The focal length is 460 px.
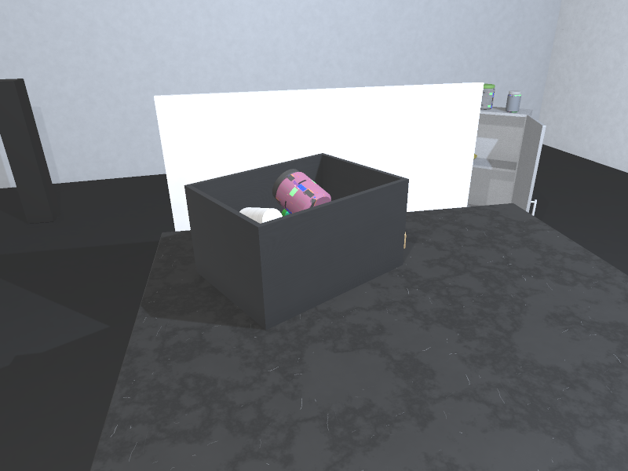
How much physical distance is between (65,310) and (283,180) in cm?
182.2

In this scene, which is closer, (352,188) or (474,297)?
(474,297)

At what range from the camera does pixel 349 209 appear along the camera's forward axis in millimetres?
929

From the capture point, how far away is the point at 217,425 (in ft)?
2.236

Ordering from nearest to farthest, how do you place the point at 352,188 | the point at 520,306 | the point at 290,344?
1. the point at 290,344
2. the point at 520,306
3. the point at 352,188

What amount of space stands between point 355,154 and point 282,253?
0.874m

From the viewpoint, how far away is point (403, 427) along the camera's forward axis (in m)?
0.672

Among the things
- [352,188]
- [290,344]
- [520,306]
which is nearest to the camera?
[290,344]

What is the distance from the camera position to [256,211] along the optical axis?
3.108ft

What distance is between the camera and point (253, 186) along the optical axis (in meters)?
1.110

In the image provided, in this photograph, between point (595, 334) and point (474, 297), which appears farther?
point (474, 297)

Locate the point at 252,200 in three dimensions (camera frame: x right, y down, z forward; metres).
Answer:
(-0.152, -0.086, 1.122)

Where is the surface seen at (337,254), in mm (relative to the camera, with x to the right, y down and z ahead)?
(48, 40, 950)

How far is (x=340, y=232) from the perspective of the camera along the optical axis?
3.064 feet

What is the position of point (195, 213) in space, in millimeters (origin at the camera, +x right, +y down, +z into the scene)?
(-262, -49, 1003)

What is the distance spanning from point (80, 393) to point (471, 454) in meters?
1.619

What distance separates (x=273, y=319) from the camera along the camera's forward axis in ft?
2.930

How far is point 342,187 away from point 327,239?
0.309 m

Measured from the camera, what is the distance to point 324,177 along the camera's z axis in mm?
1238

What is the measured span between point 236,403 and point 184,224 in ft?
3.350

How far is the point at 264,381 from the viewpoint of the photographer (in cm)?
76.3

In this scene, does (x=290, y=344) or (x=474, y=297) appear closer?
(x=290, y=344)

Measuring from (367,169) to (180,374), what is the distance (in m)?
0.623
